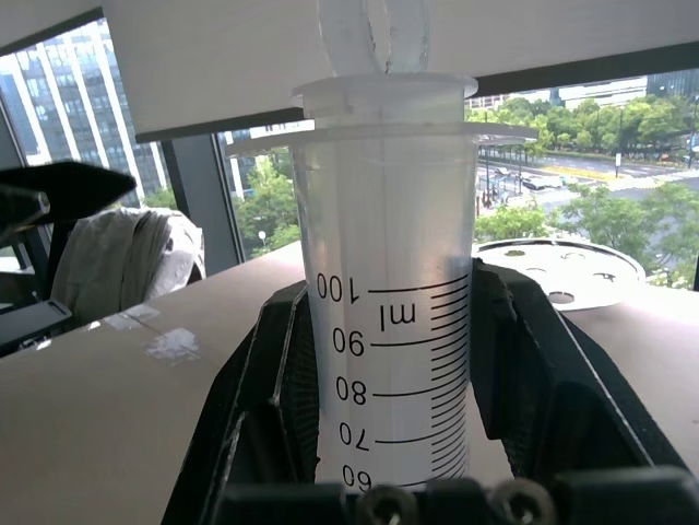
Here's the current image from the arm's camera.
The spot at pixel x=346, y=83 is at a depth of 7.1 cm.
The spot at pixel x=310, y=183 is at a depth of 7.7 cm.
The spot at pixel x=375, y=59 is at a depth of 7.7 cm.
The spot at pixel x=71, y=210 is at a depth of 20.7 cm.
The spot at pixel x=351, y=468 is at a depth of 8.9 cm.
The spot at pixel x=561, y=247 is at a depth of 50.6 cm.
